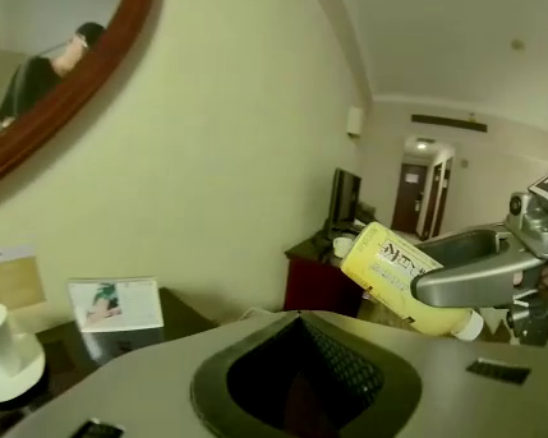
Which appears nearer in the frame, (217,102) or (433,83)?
(217,102)

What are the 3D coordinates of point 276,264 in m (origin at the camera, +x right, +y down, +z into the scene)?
(0.011, 0.242, 1.002)

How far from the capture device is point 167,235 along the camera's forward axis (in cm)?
47.7

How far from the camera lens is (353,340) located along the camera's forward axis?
70mm

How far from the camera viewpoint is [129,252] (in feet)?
1.30

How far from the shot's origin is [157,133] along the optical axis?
1.294 ft

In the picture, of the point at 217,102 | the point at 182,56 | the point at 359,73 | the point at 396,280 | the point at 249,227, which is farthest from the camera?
the point at 359,73

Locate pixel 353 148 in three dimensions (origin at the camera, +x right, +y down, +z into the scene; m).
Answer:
(0.911, -0.823, 2.037)

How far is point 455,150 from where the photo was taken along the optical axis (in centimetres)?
244.3

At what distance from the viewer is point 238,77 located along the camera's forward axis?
1.740 ft

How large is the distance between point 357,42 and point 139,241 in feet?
8.47

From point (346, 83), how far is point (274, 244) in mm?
1605

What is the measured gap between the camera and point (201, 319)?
38.8cm

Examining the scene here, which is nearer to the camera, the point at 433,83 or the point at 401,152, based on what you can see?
the point at 433,83

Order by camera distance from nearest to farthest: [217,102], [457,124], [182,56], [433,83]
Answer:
[182,56] → [217,102] → [433,83] → [457,124]

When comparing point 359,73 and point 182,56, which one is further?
point 359,73

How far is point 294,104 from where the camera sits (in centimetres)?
83.0

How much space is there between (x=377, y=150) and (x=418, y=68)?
1.55 meters

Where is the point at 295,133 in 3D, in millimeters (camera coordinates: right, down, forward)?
(102, -427, 901)

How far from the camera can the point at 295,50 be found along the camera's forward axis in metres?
0.73

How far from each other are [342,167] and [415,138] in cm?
235.5

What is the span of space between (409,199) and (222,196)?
193.38 inches

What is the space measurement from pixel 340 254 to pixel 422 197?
4.43m
